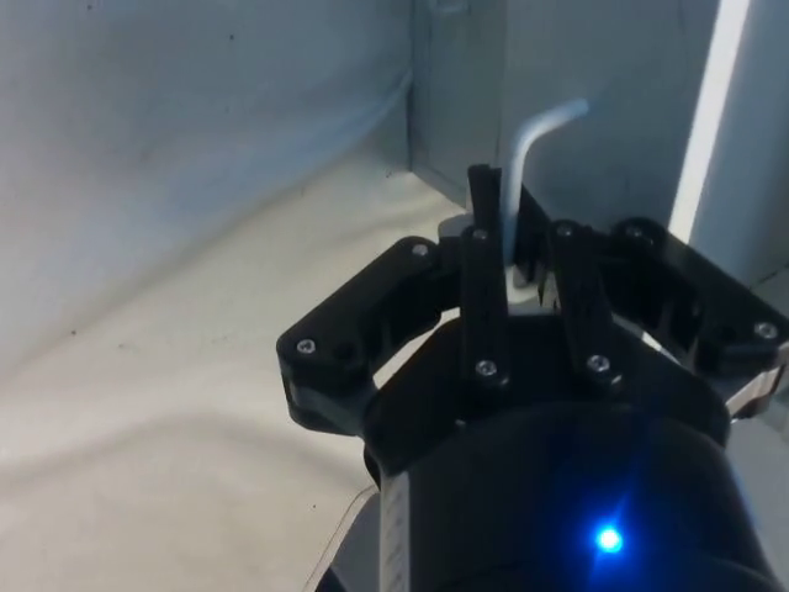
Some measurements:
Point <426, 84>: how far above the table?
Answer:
about 1.5 cm
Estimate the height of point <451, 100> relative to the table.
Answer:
about 4.5 cm
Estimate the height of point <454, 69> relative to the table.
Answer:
about 4.7 cm
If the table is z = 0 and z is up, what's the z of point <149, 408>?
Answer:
about 0.0 cm
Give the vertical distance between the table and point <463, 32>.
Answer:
about 5.8 cm
